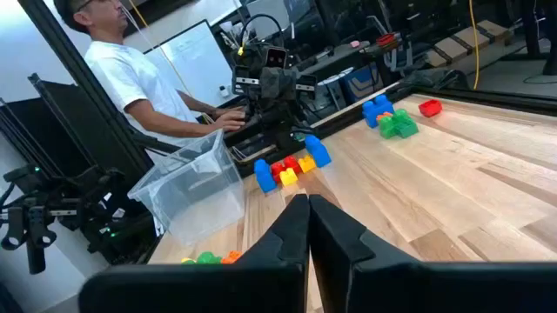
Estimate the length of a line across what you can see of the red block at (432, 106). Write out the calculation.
Physical size ≈ 3.9 cm
Opposite edges: (422, 112), (440, 103)
Apparent size = √((440 - 422)² + (112 - 103)²) = 20 px
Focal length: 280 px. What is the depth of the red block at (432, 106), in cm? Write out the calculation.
Distance from the camera = focal length × physical size / apparent size = 280 × 3.9 / 20 = 54.6 cm
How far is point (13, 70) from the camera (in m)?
2.66
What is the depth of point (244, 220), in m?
0.55
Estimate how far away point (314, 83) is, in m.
0.61
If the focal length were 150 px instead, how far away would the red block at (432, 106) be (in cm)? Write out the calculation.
Distance from the camera = focal length × physical size / apparent size = 150 × 3.9 / 20 = 29.2 cm
